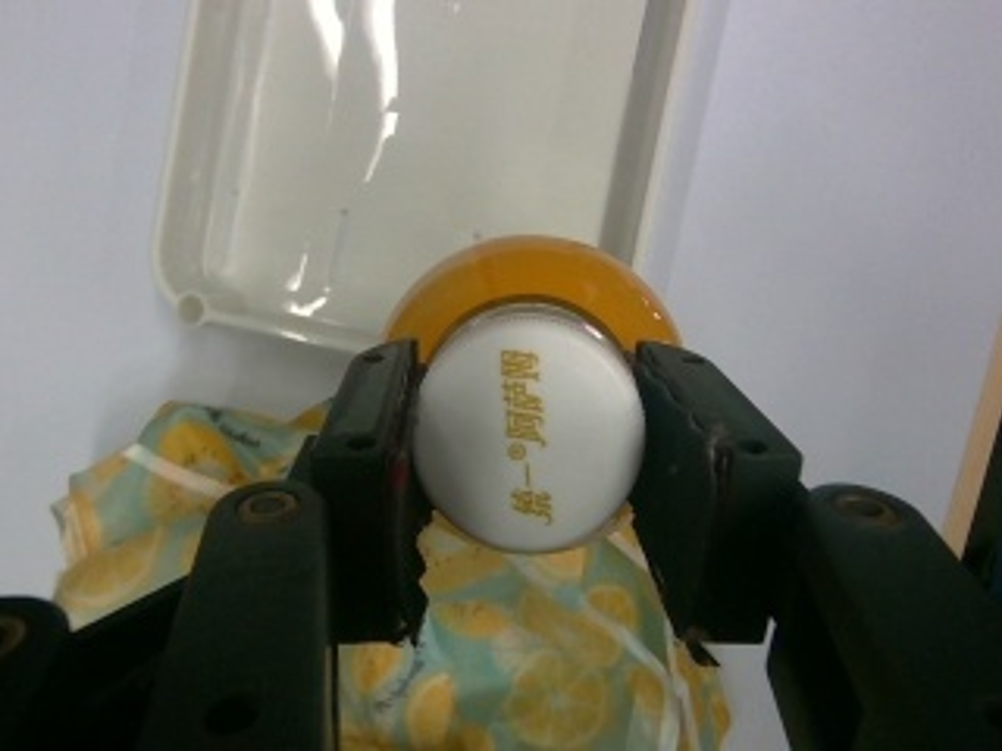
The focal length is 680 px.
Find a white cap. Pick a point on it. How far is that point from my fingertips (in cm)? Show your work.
Where the fingertips would meet: pixel (521, 421), depth ≈ 11.4 cm
White cap: pixel (530, 411), depth ≈ 9.1 cm
Ahead = object depth − fingertip depth = 9.1 − 11.4 = -2.3 cm
Right of the fingertips ≈ -0.1 cm
Down from the fingertips ≈ -0.3 cm
Distance = √(ahead² + right² + down²) = √((-2.3)² + (-0.1)² + (-0.3)²) = 2.3 cm
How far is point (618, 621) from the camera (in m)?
0.278
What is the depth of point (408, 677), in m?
0.316
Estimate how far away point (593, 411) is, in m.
0.090
